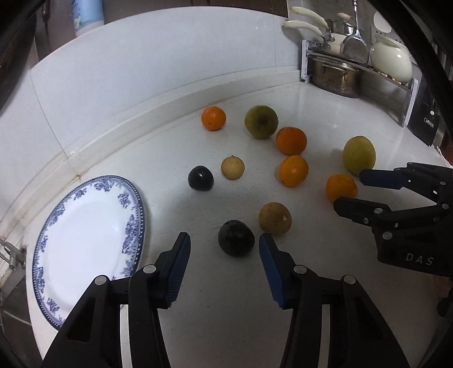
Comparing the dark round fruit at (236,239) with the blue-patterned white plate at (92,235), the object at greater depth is the blue-patterned white plate.
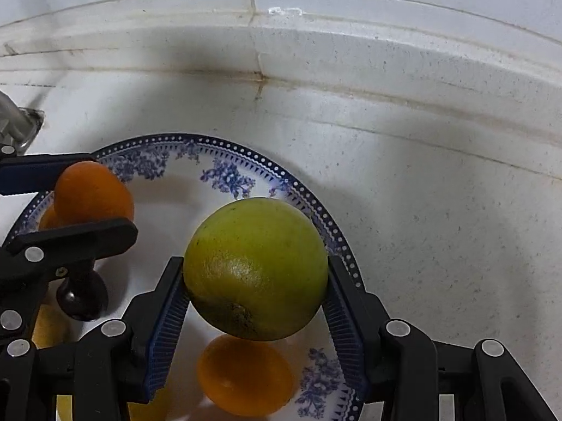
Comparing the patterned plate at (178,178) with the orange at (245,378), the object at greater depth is the patterned plate.
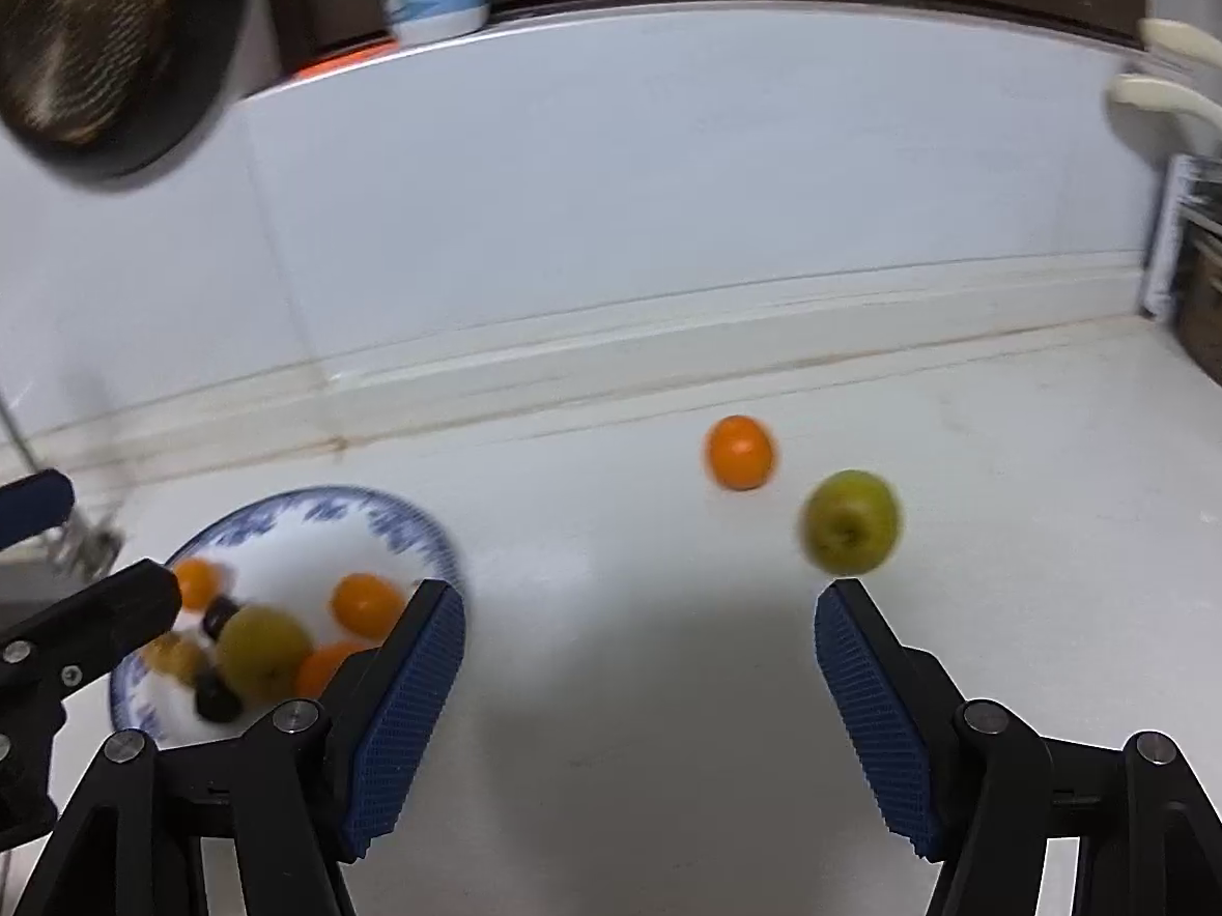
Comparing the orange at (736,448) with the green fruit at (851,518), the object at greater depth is the orange.
